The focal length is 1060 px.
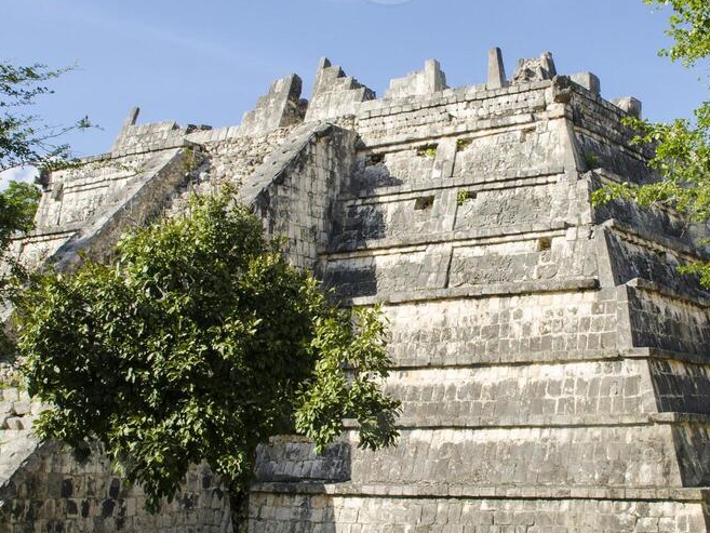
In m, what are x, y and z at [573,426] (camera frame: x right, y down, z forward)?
(3.05, 2.23, 14.60)

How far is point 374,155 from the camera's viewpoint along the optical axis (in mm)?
20545

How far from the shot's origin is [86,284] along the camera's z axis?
12029 mm

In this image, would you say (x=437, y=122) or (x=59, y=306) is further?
(x=437, y=122)

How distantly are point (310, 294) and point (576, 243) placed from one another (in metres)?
5.52

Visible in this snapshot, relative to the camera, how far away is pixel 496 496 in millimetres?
14610

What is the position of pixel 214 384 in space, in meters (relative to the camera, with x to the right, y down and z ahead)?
(-1.46, 1.24, 11.49)

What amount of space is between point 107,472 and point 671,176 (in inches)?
351

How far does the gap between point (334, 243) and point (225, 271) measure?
768cm

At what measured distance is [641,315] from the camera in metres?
15.1

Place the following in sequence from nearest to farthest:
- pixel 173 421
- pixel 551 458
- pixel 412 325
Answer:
1. pixel 173 421
2. pixel 551 458
3. pixel 412 325

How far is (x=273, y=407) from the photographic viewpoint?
466 inches

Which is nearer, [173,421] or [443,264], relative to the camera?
[173,421]

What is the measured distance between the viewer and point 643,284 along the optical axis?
51.0 feet

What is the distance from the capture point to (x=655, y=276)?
1706cm

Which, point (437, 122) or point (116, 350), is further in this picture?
point (437, 122)

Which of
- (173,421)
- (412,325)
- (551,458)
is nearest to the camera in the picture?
(173,421)

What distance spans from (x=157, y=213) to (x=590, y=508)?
10944mm

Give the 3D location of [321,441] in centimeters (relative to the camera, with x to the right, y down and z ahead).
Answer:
(-35, 190, 1172)

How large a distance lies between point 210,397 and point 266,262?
1.61 metres

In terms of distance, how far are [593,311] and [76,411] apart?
7364 millimetres

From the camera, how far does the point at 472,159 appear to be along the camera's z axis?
19073 mm

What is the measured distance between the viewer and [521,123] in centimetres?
1867
